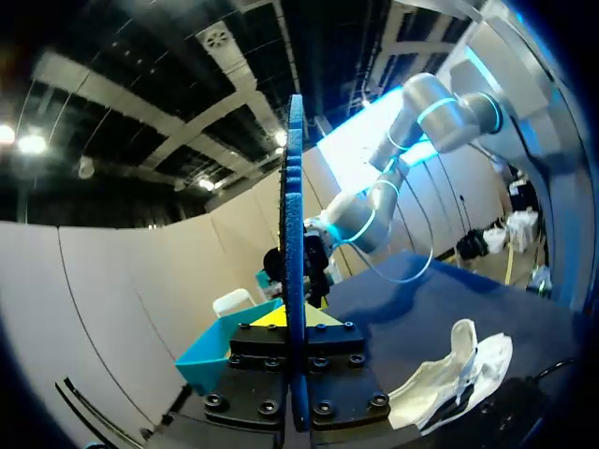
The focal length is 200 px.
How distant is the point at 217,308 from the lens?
6.076 ft

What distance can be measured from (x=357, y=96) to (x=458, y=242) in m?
4.96

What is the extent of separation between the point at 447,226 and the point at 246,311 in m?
2.31

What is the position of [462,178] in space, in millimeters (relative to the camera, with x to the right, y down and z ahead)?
(2020, -623, 1732)

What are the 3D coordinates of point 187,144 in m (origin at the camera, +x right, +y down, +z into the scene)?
(-2.705, -2.084, 4.014)

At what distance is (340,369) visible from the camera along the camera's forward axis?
59mm

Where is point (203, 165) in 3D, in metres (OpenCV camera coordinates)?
(-2.858, -1.947, 5.323)

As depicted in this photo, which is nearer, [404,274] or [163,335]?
[404,274]

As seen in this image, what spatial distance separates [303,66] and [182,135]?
3.14 m

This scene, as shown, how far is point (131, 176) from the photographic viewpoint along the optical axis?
3706 mm

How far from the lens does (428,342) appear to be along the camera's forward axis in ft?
1.06

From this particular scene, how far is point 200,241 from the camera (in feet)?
8.43

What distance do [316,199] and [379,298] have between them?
5.716 ft

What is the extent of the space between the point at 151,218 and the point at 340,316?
225.38 inches

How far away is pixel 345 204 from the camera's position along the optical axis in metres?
0.47

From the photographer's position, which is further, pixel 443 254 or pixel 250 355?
pixel 443 254

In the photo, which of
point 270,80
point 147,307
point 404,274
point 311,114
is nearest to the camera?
point 404,274

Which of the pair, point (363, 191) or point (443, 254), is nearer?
point (363, 191)

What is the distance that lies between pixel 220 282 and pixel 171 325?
3.318 feet

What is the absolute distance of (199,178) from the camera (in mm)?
5755

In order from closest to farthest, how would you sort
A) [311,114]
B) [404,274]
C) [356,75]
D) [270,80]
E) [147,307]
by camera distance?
[404,274] → [147,307] → [270,80] → [356,75] → [311,114]

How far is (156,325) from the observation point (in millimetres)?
1449

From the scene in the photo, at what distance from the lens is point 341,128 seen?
166.6 cm
